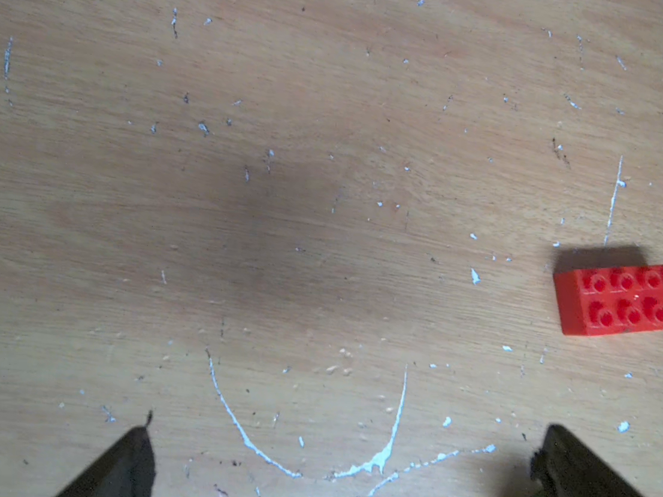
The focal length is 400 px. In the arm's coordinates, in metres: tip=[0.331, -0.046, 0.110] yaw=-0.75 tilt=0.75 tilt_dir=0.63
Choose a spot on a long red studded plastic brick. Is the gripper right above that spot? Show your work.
Long red studded plastic brick: at (609, 301)
Where the gripper would land: (298, 388)
Gap right in the picture ≈ 0.159 m
Gap up in the picture ≈ 0.040 m
Picture right, in the arm's axes = (cos(yaw), sin(yaw)) = (cos(-0.75), sin(-0.75)) = (0.732, -0.682)
Picture up, in the arm's axes = (-sin(yaw), cos(yaw)) = (0.682, 0.732)
Move = gap right × picture right + gap up × picture up = 0.159 × (0.732, -0.682) + 0.040 × (0.682, 0.732) = (0.144, -0.079) m
Target = tip + move = (0.331, -0.046) + (0.144, -0.079) = (0.475, -0.125) m
Length of the move = √(0.144² + (-0.079)²) = 0.164 m
Lined up (within 0.02 m)? 0.164 ≥ 0.02, so no
